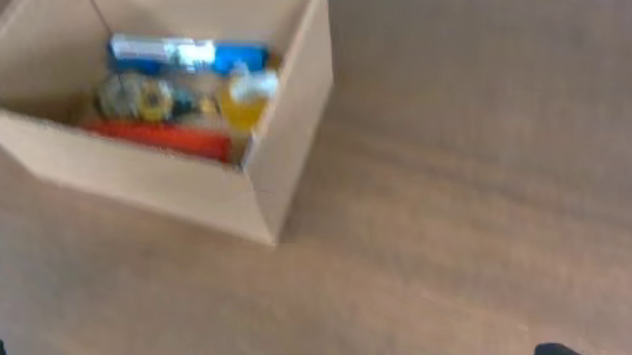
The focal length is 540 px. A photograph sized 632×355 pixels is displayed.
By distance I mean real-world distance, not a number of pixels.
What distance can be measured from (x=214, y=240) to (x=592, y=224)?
23.6cm

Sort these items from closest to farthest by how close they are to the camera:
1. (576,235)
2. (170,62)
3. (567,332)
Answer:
(567,332) < (576,235) < (170,62)

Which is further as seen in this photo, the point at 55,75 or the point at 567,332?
the point at 55,75

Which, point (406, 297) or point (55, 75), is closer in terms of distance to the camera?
point (406, 297)

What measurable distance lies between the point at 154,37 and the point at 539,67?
11.35 inches

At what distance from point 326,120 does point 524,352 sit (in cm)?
19.3

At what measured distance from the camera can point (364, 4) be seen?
438 mm

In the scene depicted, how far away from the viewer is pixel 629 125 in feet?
1.222

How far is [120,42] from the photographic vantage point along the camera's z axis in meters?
0.408

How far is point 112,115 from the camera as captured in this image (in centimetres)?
39.2

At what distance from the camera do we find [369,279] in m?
0.337

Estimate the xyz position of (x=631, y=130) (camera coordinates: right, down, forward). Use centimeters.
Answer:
(20.5, -3.1, 37.1)

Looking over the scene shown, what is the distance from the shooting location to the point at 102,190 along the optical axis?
0.366 metres

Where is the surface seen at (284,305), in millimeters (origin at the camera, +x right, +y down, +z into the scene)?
(-20, 78, 332)

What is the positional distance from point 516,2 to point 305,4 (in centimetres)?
18.8

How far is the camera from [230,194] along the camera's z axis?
0.290 m

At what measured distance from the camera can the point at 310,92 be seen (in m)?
0.342

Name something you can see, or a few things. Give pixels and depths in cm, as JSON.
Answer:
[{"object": "small open brown cardboard box", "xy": [150, 87], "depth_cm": 39.8}]
